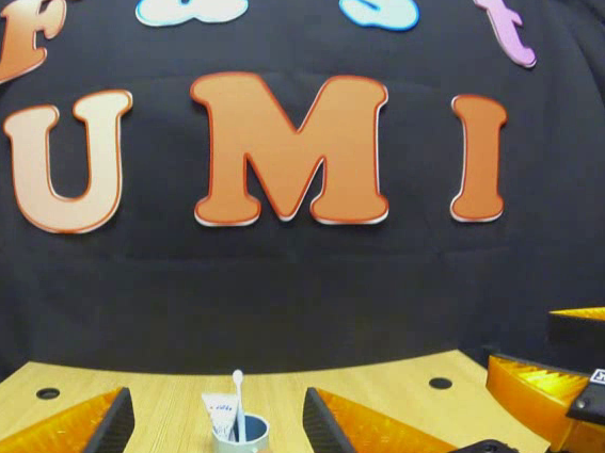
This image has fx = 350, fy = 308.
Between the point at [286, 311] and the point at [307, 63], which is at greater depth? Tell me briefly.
That would be the point at [286, 311].
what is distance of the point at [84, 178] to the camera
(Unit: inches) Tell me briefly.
Somewhere near 15.0 inches.
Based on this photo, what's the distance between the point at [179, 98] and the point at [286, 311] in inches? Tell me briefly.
The distance is about 14.5 inches.
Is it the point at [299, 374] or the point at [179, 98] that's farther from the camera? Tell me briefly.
The point at [299, 374].
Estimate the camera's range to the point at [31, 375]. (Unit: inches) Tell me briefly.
It's 15.7 inches away.
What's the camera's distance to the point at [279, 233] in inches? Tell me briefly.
Around 17.7 inches.
